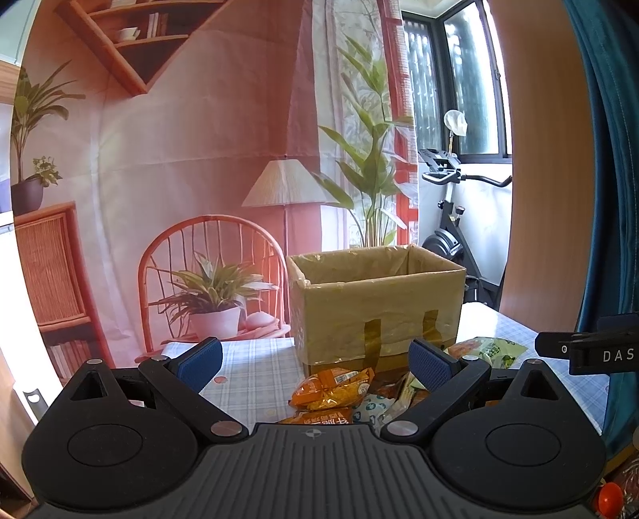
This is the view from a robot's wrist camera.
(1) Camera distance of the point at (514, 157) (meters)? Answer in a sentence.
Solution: It's about 0.636 meters away.
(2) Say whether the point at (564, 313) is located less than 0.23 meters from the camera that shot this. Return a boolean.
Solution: false
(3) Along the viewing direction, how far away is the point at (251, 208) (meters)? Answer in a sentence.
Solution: The point at (251, 208) sits about 0.711 meters away.
